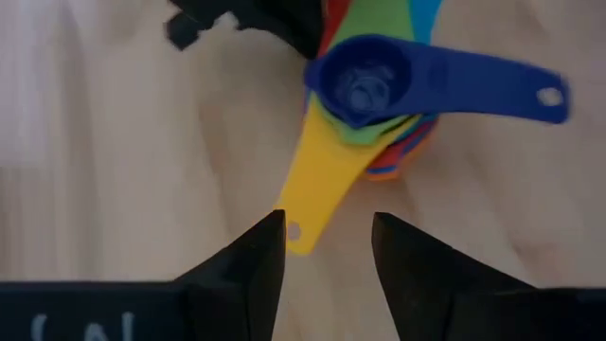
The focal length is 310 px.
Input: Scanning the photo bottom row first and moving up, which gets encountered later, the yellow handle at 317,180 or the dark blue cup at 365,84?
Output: the dark blue cup
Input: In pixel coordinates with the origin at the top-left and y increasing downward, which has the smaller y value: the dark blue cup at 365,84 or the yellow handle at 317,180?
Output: the dark blue cup
